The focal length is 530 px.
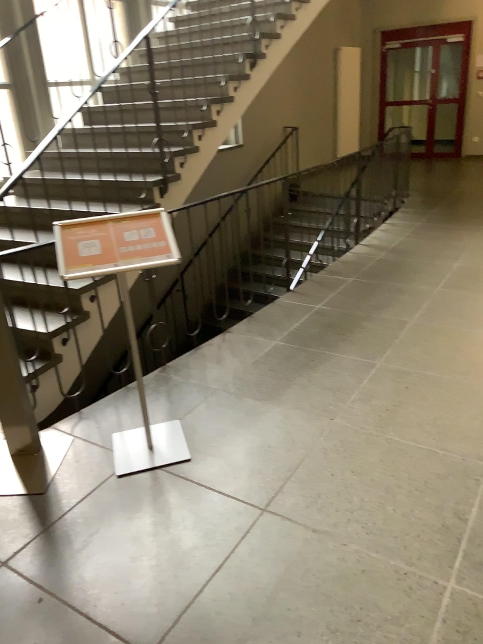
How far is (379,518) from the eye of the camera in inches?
77.8

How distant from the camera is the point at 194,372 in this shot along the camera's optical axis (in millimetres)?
3121

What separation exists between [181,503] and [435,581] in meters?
0.96

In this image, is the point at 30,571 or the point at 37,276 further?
the point at 37,276

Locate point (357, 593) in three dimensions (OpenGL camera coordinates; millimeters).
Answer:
(371, -885, -1692)

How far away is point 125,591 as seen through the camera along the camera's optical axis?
176 cm

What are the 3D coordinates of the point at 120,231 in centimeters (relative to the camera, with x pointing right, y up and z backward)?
(-48, 33, -212)

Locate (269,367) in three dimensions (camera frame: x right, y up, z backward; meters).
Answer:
(0.17, -0.31, -3.13)

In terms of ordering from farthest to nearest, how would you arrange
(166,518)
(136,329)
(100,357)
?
(100,357), (136,329), (166,518)

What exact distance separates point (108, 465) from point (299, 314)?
6.18 ft

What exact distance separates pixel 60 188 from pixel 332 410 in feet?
9.47

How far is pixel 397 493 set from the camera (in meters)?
2.09

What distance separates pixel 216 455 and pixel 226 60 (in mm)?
3302

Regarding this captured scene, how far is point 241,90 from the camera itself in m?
4.58

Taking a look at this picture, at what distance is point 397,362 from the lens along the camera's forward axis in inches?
121

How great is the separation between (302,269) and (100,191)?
1.75 meters

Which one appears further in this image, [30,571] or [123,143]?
[123,143]

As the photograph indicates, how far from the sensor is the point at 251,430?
8.40 feet

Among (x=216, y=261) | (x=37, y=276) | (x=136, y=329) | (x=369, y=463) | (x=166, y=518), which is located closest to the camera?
(x=166, y=518)

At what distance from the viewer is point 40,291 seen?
10.9 ft

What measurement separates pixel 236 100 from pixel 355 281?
1837 millimetres

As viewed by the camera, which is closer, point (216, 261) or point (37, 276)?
point (37, 276)

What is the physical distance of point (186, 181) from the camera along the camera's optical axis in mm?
4113
